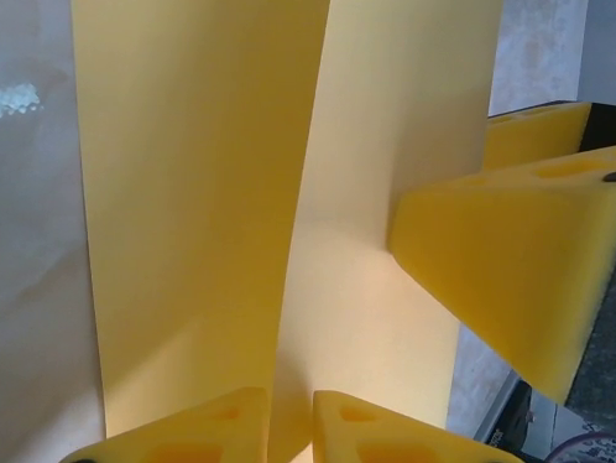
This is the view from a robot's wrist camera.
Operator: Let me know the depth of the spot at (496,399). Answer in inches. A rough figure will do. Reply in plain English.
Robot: It's roughly 16 in from the lens.
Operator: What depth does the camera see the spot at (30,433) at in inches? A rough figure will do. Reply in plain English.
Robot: Around 3 in.
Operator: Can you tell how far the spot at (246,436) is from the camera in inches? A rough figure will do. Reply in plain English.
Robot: It's roughly 3 in from the lens.
